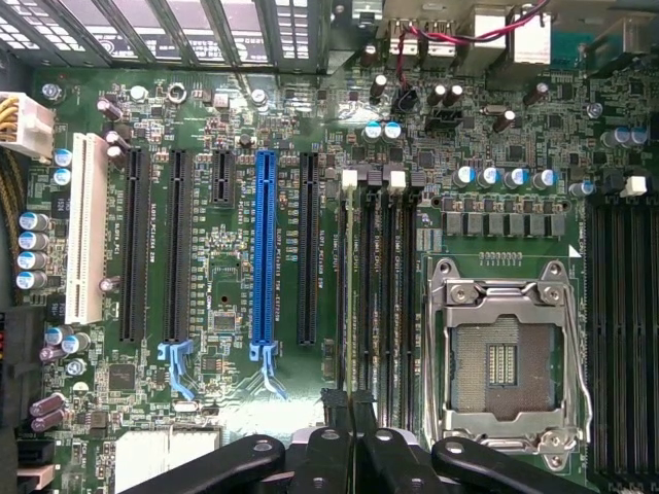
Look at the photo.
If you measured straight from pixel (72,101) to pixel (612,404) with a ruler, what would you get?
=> 30.7 centimetres.
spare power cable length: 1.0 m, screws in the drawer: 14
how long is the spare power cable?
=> 1.0 m
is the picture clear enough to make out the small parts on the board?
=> yes, it's fairly sharp and well lit, though there's some glare on the shiny surfaces.
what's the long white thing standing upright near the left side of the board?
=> it's a long white expansion slot.
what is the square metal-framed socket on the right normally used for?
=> it holds a processor and connects it to the motherboard.
